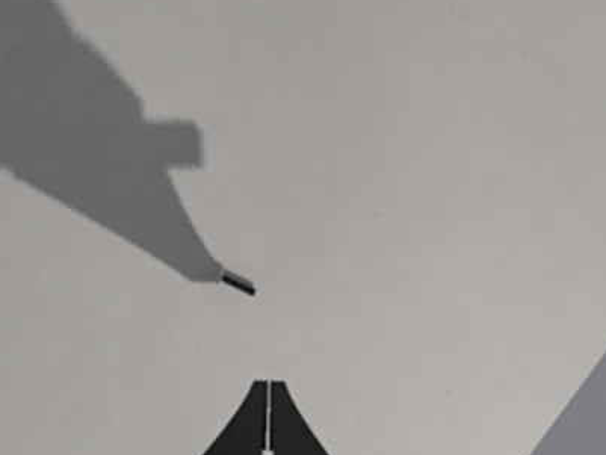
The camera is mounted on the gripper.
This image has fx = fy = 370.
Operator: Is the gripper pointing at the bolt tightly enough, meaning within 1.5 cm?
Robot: no
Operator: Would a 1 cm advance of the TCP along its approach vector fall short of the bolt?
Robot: yes
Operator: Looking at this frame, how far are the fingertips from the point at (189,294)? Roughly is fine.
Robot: About 6 cm straight-line.
